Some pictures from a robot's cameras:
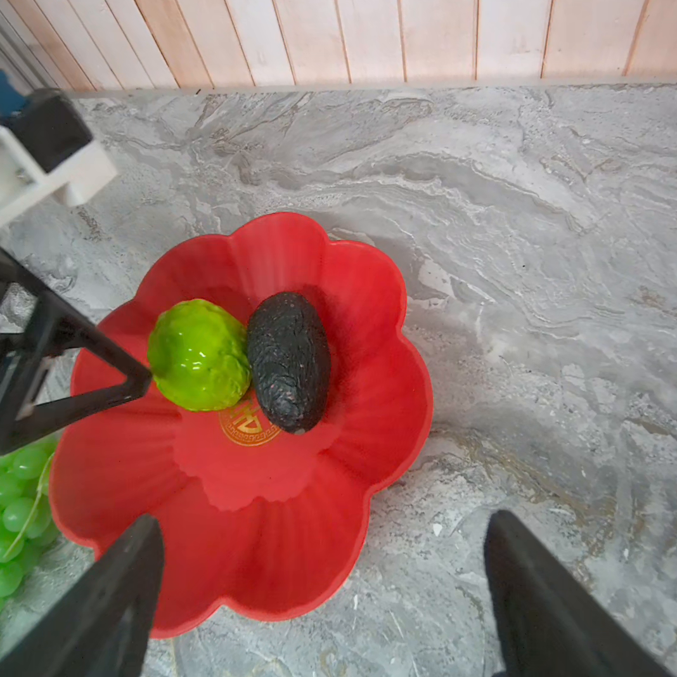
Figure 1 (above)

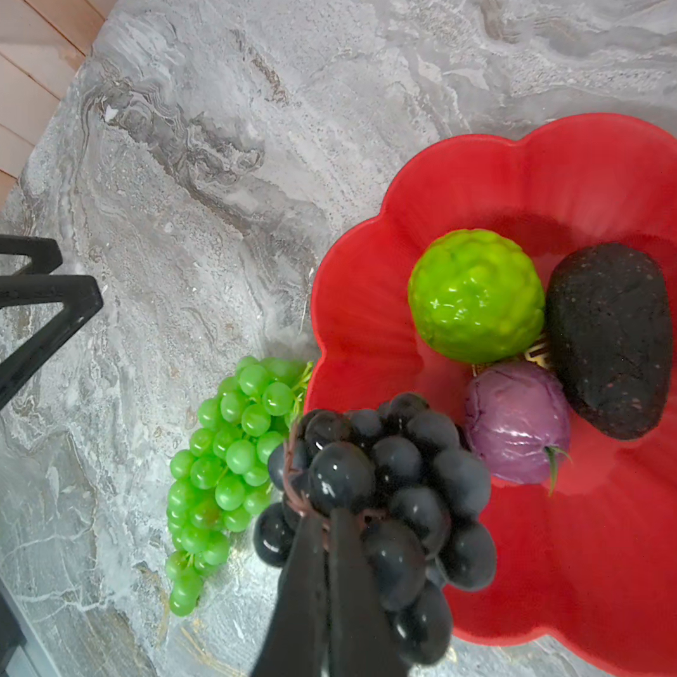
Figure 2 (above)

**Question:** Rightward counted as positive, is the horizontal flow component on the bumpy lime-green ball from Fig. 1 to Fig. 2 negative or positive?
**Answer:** positive

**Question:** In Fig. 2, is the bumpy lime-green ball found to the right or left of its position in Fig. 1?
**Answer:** right

